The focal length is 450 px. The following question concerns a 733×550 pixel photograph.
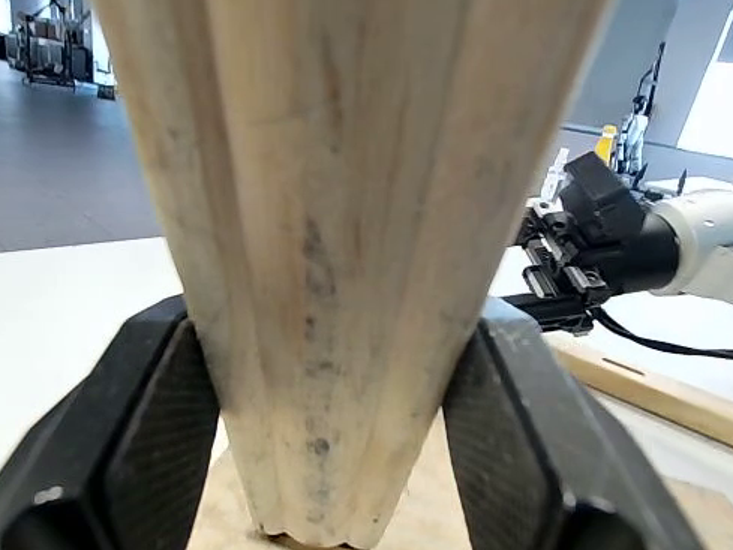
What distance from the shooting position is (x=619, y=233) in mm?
258

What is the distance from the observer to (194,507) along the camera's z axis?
0.073 metres

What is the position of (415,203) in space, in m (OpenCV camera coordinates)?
(0.006, -0.008, 0.053)

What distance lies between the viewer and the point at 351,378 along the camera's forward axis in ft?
0.233

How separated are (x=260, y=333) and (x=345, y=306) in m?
0.014

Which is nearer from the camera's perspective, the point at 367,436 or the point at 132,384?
the point at 132,384

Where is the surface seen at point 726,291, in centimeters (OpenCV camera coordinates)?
(22.2, 1.0, 29.4)

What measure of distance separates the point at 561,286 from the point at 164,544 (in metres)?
0.266

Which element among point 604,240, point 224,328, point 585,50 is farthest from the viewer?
point 604,240

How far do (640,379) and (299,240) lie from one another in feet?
1.223

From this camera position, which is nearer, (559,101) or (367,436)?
(559,101)

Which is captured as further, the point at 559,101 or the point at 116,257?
the point at 116,257

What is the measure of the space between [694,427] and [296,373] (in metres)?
0.371

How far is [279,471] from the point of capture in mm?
94

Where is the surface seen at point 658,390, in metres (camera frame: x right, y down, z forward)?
(0.211, 0.084, 0.342)

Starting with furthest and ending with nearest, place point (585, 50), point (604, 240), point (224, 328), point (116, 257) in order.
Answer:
point (116, 257) → point (604, 240) → point (224, 328) → point (585, 50)

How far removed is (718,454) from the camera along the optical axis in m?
0.322

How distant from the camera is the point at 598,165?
0.842ft

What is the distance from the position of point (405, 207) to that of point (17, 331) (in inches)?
13.26

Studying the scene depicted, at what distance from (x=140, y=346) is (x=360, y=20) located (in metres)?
0.053

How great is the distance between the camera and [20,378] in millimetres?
252

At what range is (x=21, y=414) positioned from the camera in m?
0.230

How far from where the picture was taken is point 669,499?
0.053m
